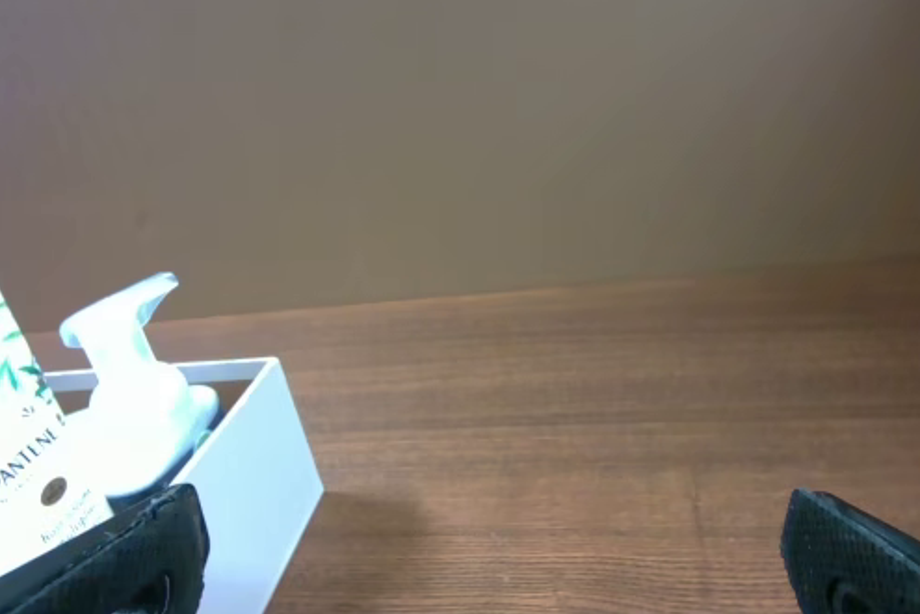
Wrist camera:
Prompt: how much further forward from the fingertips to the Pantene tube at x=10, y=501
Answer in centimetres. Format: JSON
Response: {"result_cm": 8.6}

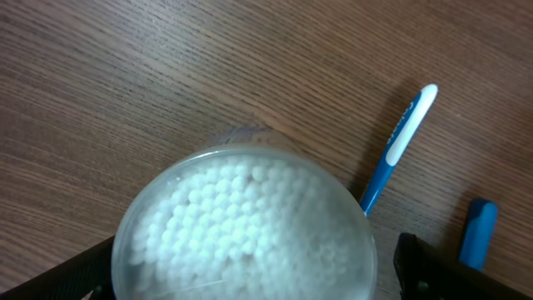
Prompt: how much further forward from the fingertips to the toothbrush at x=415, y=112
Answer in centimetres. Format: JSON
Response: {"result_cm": 7.0}

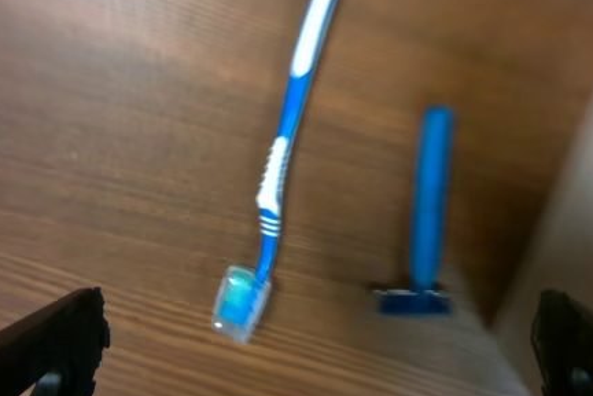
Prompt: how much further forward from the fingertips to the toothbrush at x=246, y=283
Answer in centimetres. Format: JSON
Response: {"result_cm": 10.2}

